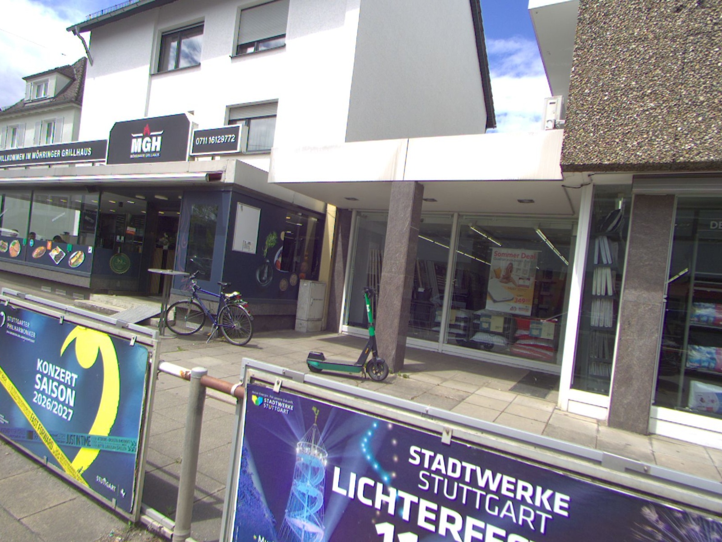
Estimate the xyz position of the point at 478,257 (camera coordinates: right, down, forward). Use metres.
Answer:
(4.97, -0.55, 19.21)

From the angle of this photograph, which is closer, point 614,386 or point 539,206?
point 614,386

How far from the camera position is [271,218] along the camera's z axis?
905 cm

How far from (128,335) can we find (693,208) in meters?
9.07

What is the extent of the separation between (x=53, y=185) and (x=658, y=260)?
12823 millimetres

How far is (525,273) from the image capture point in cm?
858

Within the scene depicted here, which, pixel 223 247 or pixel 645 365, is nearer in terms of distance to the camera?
pixel 645 365

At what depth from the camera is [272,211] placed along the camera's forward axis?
29.8 ft

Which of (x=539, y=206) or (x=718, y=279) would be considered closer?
(x=718, y=279)

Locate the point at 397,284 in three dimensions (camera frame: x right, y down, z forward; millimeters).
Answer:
(555, 200, 6868)

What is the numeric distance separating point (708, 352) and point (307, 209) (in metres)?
7.39

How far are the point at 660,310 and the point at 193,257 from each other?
745cm

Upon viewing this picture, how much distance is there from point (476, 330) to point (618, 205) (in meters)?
3.71

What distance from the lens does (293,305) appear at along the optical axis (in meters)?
9.87

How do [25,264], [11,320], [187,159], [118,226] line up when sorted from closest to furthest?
[11,320], [187,159], [25,264], [118,226]

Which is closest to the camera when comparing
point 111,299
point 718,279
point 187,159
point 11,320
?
point 718,279

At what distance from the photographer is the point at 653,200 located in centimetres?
535

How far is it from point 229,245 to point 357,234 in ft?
10.7

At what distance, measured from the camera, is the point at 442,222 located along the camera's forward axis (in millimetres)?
9991

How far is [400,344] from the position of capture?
688cm

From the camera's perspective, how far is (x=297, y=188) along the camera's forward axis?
8550 millimetres

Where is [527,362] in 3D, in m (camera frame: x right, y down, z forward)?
(3.07, 1.63, 8.28)

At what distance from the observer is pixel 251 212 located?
336 inches
